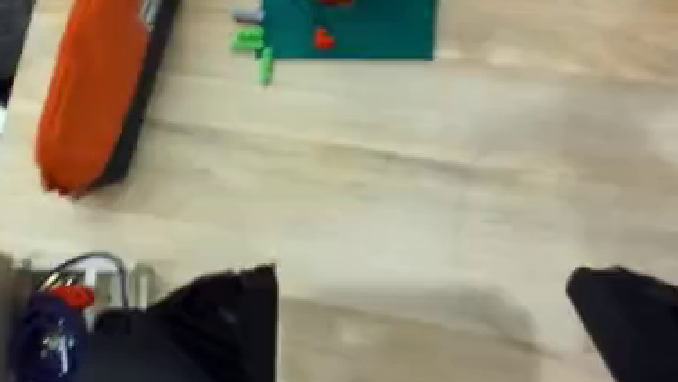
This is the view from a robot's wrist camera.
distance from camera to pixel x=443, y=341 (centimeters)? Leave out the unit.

53.9

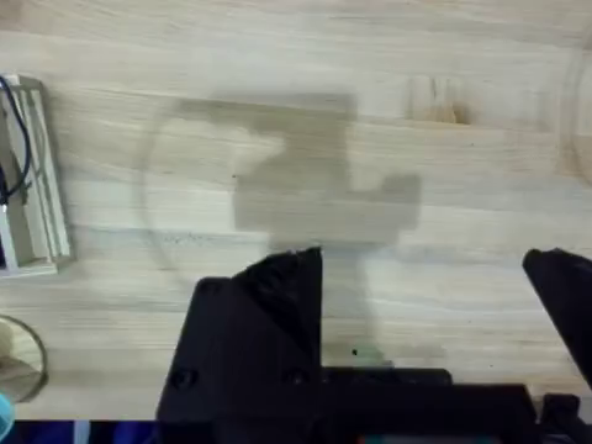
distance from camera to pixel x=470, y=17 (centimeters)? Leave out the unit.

46.3

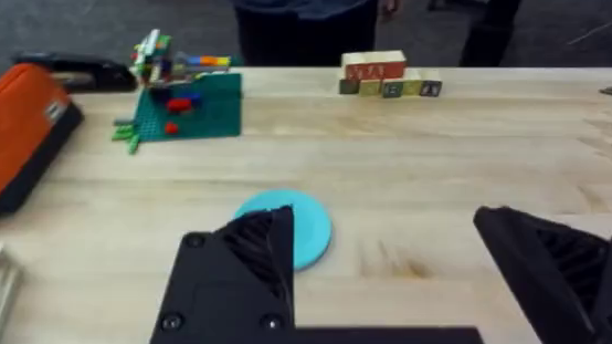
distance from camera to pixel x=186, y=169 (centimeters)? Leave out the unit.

53.2

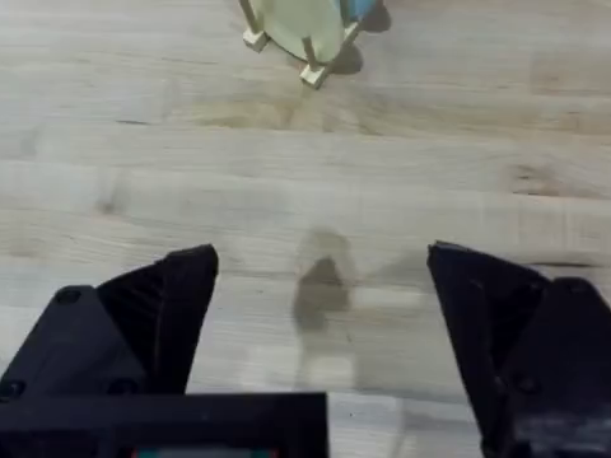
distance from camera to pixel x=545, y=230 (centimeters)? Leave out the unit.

38.9

